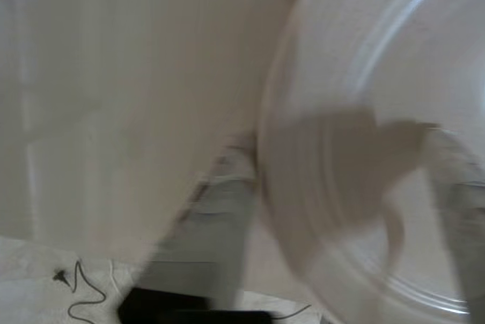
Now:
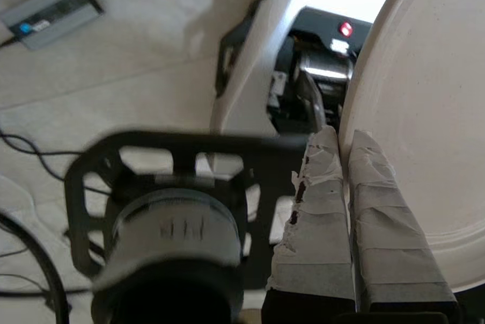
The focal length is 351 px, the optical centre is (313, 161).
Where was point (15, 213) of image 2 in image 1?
[98, 272]
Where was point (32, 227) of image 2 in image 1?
[108, 285]
